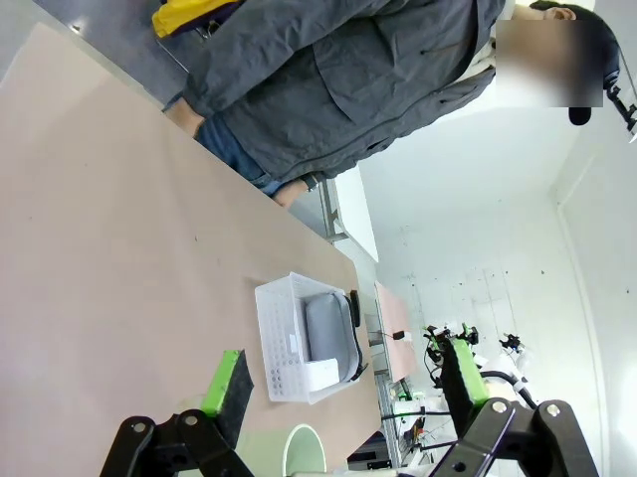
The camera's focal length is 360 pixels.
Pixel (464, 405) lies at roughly 104 mm from the camera.
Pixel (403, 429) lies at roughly 2047 mm from the camera.
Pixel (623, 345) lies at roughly 2167 mm from the camera.
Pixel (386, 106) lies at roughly 647 mm from the camera.
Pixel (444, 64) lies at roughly 574 mm from the camera.
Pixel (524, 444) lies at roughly 85 mm from the camera.
